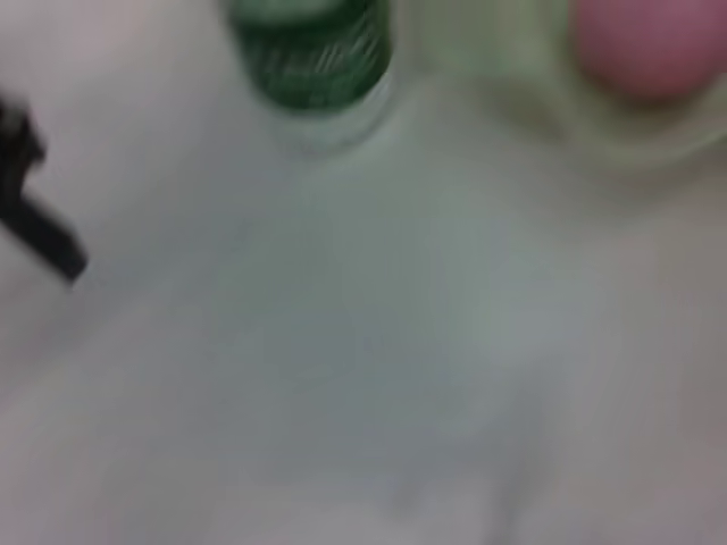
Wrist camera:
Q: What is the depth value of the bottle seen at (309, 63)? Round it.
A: 9 in
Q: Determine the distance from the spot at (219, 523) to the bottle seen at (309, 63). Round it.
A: 6 in
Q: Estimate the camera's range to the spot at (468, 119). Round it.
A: 11 in
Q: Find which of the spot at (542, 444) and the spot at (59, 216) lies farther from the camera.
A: The spot at (59, 216)
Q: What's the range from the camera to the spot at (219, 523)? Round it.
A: 10 in
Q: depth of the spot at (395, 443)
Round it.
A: 10 in
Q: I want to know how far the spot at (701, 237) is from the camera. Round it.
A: 10 in
